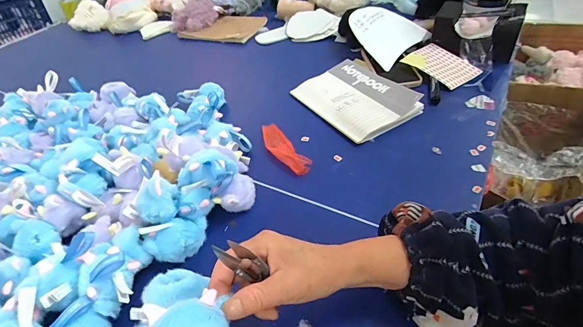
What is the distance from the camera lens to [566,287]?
272 millimetres

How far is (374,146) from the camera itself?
0.52m

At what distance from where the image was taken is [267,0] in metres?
1.02

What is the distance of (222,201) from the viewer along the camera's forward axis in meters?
0.43

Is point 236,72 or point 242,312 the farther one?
point 236,72

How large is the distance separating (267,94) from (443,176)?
1.233 ft

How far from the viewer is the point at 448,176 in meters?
0.47

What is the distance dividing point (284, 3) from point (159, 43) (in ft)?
1.16

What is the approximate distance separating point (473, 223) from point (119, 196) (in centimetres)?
41.7

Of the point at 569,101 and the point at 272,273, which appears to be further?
the point at 569,101

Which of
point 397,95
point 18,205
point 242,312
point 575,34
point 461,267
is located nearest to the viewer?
point 242,312

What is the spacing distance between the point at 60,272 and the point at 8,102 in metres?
0.46

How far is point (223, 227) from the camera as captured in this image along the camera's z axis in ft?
1.43

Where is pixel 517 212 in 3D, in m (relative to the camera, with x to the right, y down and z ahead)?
(0.216, 0.047, 0.325)

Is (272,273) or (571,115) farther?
(571,115)

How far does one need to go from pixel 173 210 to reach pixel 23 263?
16.9cm

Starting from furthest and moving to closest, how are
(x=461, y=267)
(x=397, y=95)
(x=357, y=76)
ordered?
(x=357, y=76) > (x=397, y=95) > (x=461, y=267)

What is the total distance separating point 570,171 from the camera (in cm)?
73.9

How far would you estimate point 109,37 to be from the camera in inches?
38.35

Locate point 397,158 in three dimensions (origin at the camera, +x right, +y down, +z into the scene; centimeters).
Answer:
(15.6, -0.8, 50.2)

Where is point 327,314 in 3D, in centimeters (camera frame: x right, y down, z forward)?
(3.6, 15.1, 34.1)

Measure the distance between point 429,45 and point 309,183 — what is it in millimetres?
425

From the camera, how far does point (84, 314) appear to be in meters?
0.33
